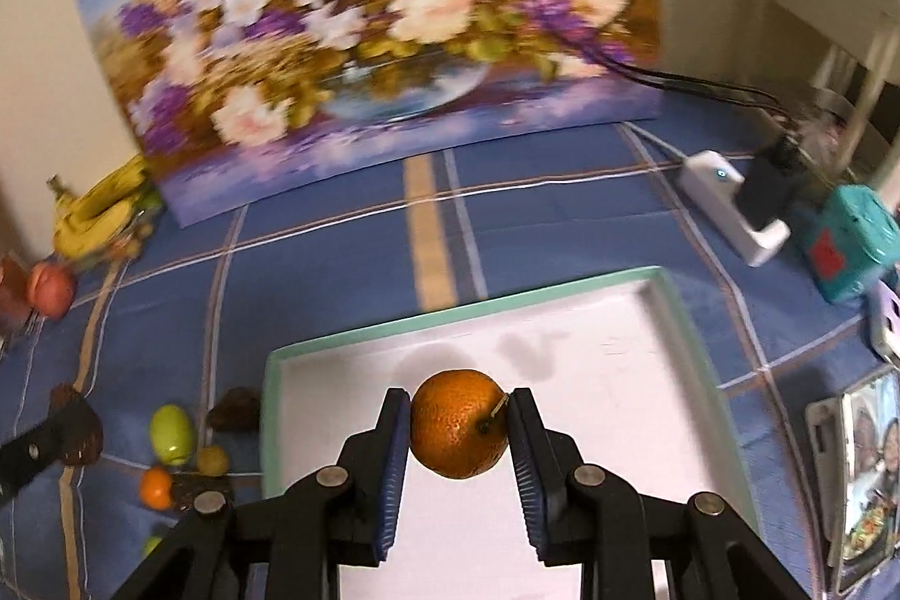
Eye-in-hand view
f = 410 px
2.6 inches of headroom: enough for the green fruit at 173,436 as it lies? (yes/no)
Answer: yes
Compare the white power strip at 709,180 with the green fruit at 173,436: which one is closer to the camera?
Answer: the green fruit
